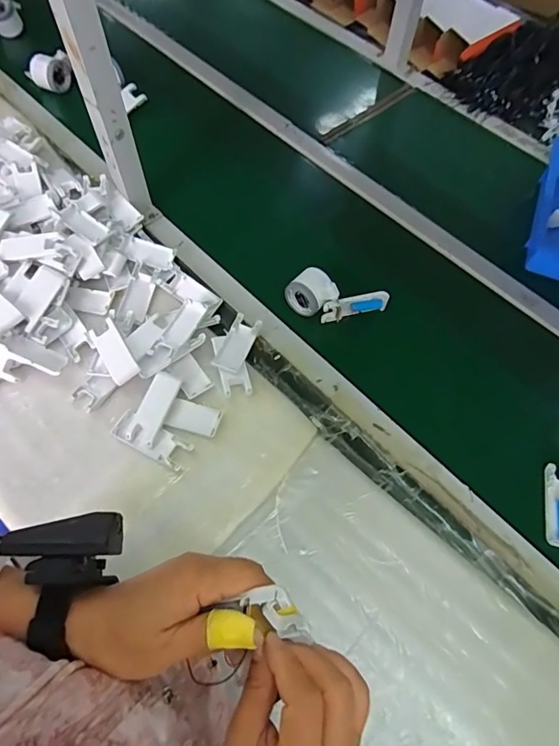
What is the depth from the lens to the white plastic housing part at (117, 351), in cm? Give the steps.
Edges: (92, 330), (123, 385)
True span across the view ≈ 8.8 cm
Span in pixels = √((123 - 92)² + (385 - 330)²) = 63 px
Focal length ≈ 450 px
Distance = focal length × true span / span in pixels = 450 × 8.8 / 63 = 62.9 cm
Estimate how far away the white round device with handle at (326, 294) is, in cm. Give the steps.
Edges: (293, 279), (384, 310)
True span across the view ≈ 14.6 cm
Span in pixels = √((384 - 293)² + (310 - 279)²) = 96 px
Distance = focal length × true span / span in pixels = 450 × 14.6 / 96 = 68.4 cm
